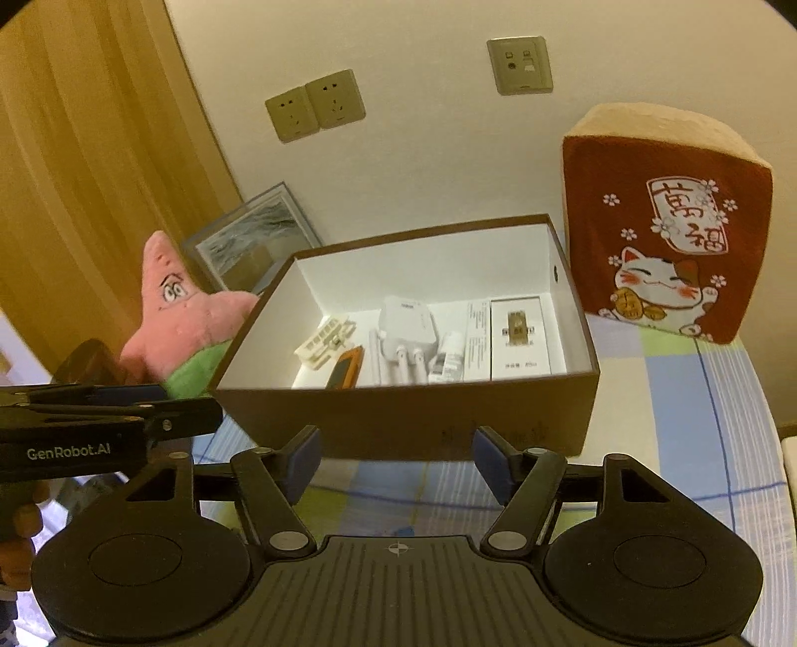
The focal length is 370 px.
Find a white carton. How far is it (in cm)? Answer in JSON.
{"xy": [518, 339], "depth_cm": 37.3}
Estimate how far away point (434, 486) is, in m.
0.322
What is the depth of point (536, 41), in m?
0.365
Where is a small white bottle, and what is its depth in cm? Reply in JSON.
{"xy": [446, 364], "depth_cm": 38.7}
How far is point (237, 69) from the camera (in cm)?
47.7
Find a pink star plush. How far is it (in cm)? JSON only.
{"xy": [185, 314], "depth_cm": 43.0}
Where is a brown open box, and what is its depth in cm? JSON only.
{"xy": [399, 423], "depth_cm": 29.6}
